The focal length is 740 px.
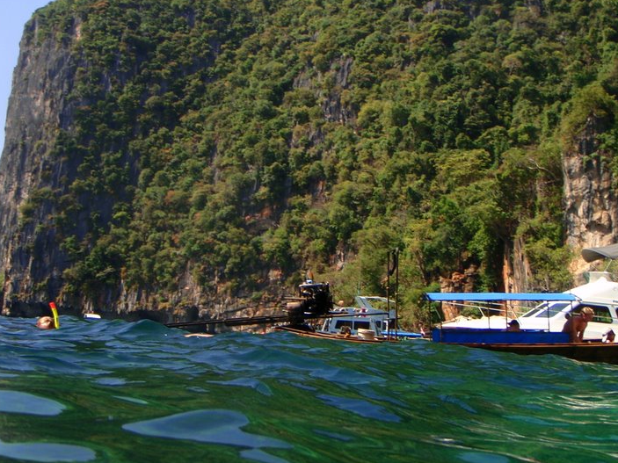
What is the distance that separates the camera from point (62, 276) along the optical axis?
76.5 meters

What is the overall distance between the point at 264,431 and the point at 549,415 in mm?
3346

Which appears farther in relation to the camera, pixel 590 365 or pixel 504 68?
pixel 504 68

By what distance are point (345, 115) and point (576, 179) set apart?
1337 inches

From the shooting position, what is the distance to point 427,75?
5250 cm

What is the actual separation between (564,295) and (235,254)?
47.7 meters

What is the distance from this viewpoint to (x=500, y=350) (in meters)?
14.4

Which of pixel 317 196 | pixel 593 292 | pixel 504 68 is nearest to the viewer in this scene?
pixel 593 292

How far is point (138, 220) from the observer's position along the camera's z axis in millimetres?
74967

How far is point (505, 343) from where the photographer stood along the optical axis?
14.5 meters

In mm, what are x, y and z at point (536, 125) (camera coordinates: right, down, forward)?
(13317, -6226, 42830)

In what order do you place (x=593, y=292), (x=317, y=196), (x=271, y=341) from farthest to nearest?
(x=317, y=196), (x=593, y=292), (x=271, y=341)

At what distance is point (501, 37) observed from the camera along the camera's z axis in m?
56.6

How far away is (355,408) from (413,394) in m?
1.43

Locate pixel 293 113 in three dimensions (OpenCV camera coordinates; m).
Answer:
(-1.46, -10.86, 67.63)

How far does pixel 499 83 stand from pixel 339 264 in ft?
55.2

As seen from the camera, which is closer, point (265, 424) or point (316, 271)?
point (265, 424)

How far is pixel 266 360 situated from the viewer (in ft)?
25.8

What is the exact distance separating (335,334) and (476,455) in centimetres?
1438

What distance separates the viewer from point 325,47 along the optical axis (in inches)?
2744

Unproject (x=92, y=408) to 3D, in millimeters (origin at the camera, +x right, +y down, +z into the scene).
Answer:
(-1146, 940, 3940)

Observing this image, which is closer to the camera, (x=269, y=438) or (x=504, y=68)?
(x=269, y=438)

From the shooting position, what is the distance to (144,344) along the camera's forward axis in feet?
32.3
